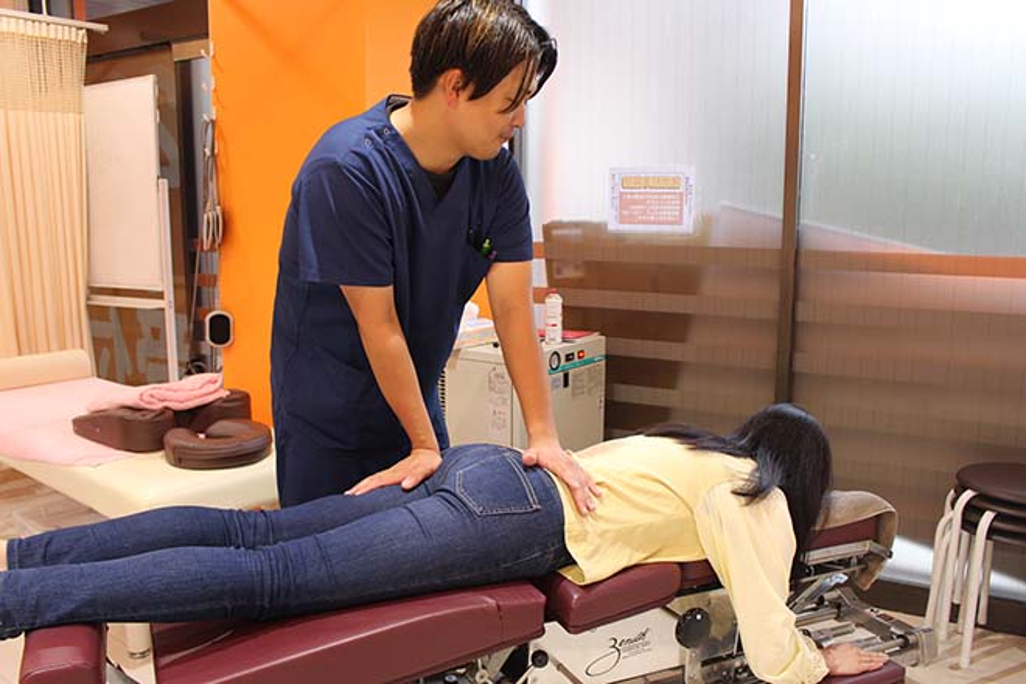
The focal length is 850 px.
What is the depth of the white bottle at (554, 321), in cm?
284.8
